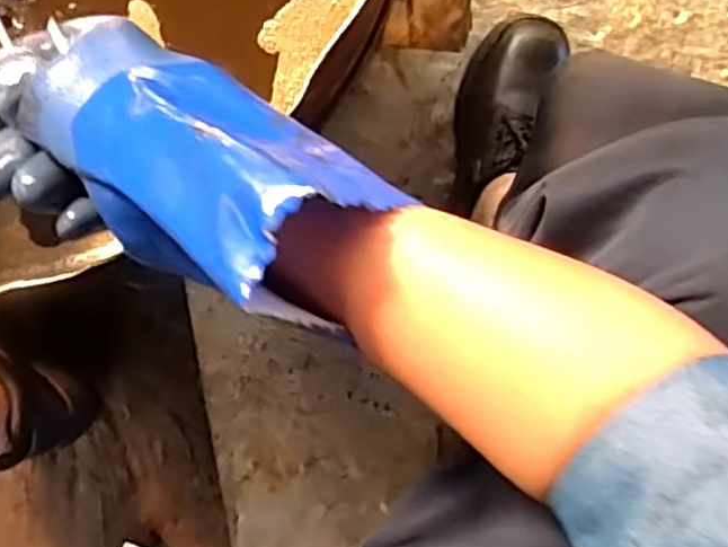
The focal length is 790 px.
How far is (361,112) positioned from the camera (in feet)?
2.378

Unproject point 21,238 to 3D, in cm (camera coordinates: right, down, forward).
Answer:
(-20.6, -2.2, 46.4)

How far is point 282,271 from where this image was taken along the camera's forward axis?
0.281m

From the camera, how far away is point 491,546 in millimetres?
373

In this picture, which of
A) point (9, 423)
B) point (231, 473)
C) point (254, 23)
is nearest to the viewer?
point (254, 23)

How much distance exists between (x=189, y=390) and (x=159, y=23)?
414mm

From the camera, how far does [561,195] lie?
349 millimetres

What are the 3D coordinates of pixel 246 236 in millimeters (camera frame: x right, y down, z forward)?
(-36, -12, 235)

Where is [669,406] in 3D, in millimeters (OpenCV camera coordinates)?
(90, 38, 242)

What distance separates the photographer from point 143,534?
80.2 cm

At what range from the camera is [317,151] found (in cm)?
28.6

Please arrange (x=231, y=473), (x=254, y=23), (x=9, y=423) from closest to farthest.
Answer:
1. (x=254, y=23)
2. (x=9, y=423)
3. (x=231, y=473)

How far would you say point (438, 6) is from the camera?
55.0 centimetres

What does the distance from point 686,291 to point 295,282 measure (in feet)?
0.457

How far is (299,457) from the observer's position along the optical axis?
2.557ft

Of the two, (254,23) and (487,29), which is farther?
(487,29)

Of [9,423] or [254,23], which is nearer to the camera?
[254,23]

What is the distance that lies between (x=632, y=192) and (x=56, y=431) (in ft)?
1.896

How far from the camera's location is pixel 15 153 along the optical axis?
0.334m

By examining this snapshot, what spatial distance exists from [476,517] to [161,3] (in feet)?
1.068

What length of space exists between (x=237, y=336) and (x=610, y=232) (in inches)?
18.98

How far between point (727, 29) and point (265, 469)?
60.7 centimetres
